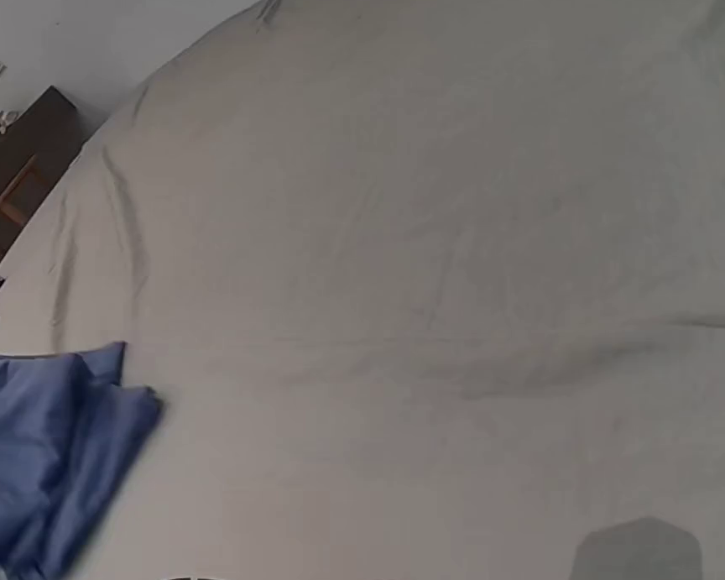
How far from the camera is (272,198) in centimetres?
39.3

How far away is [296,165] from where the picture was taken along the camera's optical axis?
41.2 centimetres

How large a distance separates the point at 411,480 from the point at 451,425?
0.028 meters

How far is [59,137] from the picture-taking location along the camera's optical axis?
1.505 meters

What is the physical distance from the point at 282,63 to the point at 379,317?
55.3cm

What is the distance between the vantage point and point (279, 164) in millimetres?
429

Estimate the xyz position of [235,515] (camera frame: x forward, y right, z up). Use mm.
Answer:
(205, -57, -108)

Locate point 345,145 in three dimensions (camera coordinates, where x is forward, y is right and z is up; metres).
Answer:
(0.393, -0.009, 0.119)

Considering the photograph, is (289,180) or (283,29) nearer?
(289,180)

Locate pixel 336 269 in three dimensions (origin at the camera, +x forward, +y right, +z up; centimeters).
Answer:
(29.3, -1.5, 1.3)

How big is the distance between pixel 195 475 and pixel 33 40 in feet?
5.866

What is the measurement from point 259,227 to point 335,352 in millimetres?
162

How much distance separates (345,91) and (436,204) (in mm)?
241

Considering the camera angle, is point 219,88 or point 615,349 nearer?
point 615,349

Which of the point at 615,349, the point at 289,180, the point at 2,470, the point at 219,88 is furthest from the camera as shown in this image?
the point at 219,88

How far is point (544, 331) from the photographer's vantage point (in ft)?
0.670

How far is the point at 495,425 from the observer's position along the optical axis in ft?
0.609

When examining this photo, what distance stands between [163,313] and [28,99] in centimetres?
178.4

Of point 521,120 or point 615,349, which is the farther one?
point 521,120

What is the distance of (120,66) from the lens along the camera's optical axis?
1.403m

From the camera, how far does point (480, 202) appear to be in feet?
0.904

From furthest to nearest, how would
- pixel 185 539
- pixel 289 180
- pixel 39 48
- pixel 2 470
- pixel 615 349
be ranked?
pixel 39 48 → pixel 289 180 → pixel 2 470 → pixel 185 539 → pixel 615 349

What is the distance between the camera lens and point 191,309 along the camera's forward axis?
0.340 m
